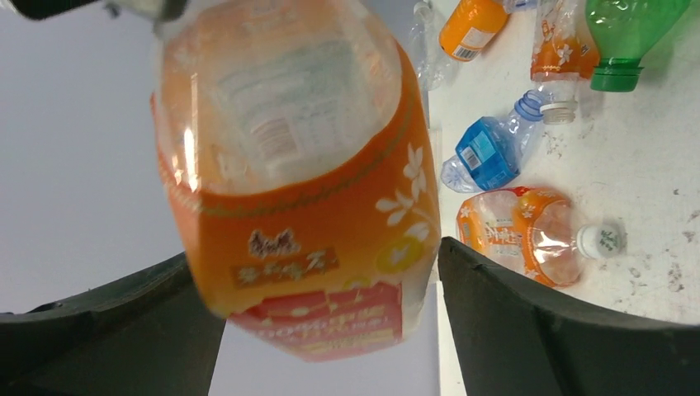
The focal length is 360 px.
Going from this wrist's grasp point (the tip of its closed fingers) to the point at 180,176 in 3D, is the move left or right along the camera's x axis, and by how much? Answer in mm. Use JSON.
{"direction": "left", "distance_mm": 27}

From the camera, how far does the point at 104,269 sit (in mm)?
594

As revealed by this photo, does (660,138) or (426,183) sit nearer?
(426,183)

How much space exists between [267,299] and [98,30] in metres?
0.698

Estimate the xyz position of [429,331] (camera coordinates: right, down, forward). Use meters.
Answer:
(0.171, 0.269, 0.744)

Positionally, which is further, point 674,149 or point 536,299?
point 674,149

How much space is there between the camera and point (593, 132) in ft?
1.092

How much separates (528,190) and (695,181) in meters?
0.147

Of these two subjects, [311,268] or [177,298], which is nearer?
[311,268]

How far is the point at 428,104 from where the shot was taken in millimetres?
729

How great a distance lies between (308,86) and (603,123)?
0.351m

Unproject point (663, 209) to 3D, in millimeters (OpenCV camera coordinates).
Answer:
(244, 6, 273)

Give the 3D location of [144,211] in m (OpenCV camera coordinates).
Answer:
(-0.344, 0.016, 0.600)

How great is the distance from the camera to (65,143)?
572 mm

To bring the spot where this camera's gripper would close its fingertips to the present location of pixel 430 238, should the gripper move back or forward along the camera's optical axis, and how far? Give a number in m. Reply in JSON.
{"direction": "back", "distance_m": 0.067}

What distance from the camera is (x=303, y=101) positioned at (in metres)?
0.070

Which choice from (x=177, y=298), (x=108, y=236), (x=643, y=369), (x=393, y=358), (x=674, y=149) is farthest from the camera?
(x=393, y=358)

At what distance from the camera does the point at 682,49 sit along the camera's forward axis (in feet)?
0.836

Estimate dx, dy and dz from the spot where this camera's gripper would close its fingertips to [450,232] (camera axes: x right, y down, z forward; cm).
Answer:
(19.5, 3.8, 51.4)

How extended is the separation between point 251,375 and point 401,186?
0.730m

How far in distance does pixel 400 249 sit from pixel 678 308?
0.309m

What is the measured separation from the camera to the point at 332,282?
0.260 ft

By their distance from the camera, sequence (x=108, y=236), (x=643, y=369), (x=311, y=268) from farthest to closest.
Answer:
(x=108, y=236), (x=311, y=268), (x=643, y=369)

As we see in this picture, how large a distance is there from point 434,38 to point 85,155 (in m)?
0.622

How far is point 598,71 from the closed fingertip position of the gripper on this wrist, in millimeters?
266

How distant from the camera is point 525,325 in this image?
74 mm

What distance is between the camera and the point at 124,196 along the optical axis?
23.33 inches
